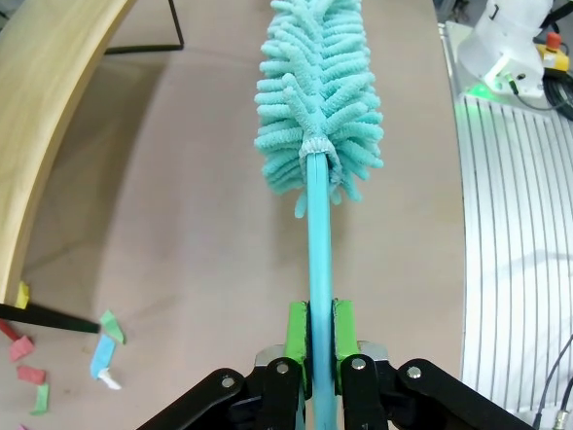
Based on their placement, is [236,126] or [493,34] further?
[493,34]

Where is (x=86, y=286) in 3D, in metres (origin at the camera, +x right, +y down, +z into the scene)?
(-0.229, 0.080, 0.354)

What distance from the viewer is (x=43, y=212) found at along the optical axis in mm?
385

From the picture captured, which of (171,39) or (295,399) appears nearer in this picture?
(295,399)

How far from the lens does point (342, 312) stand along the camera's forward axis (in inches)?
5.25

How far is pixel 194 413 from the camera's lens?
0.284ft

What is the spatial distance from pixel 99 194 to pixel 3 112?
168 mm

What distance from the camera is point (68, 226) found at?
1.242 feet

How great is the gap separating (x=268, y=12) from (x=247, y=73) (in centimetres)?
14.2

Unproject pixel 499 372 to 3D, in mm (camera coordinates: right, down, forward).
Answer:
(330, 244, 441)

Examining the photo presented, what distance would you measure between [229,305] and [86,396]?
0.20 m

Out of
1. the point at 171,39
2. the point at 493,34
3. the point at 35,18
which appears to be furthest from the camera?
the point at 493,34

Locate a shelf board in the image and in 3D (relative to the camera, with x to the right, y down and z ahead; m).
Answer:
[42,109], at (-0.210, -0.091, 0.243)

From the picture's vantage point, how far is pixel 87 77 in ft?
0.87

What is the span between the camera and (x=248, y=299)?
0.35 meters

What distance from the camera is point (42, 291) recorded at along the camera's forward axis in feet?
1.15

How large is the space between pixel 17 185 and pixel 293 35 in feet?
0.76

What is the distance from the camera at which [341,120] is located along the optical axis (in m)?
0.15
